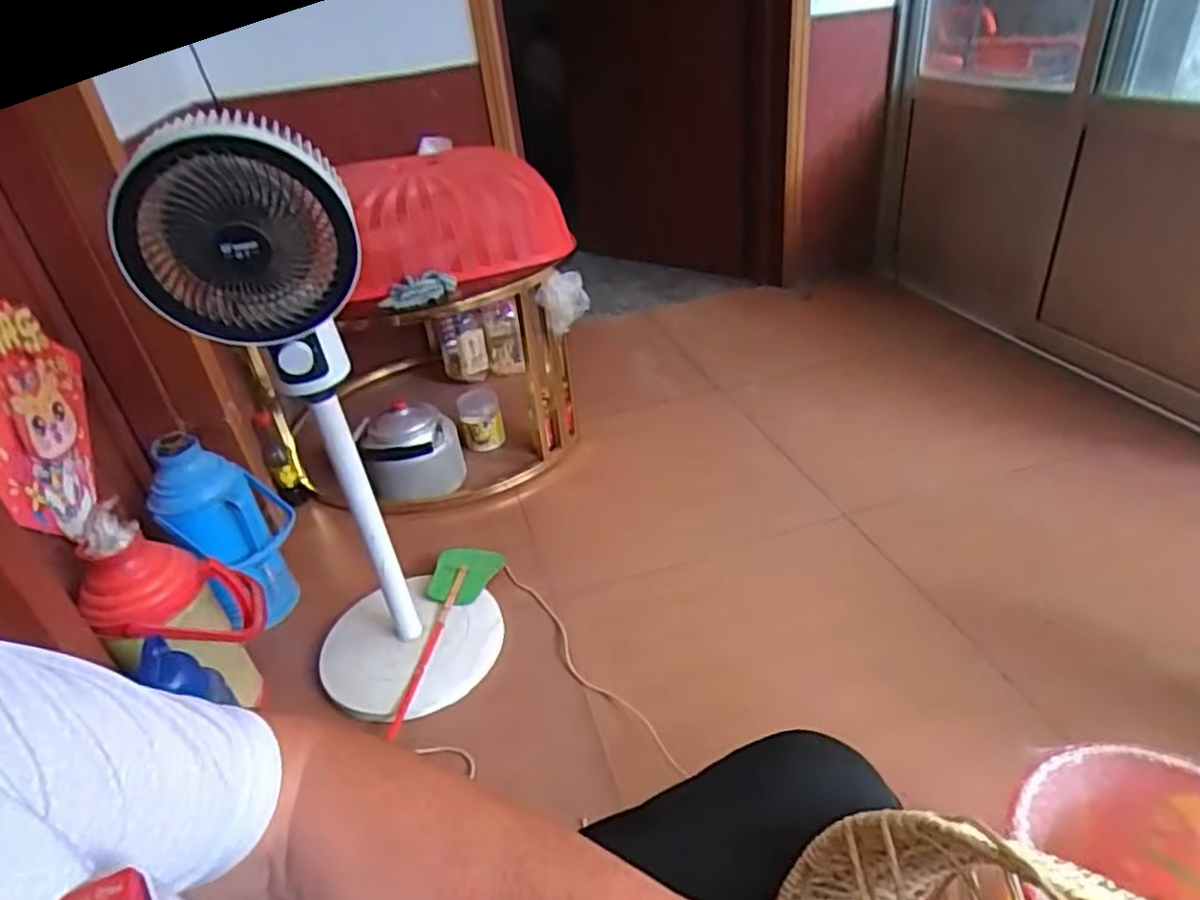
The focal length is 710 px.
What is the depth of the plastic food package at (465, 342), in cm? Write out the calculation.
Opposite edges: (455, 313), (471, 382)
Real span ≈ 18.8 cm
Span in pixels = √((471 - 455)² + (382 - 313)²) = 71 px
Depth = focal length × real span / span in pixels = 710 × 18.8 / 71 = 188.0 cm
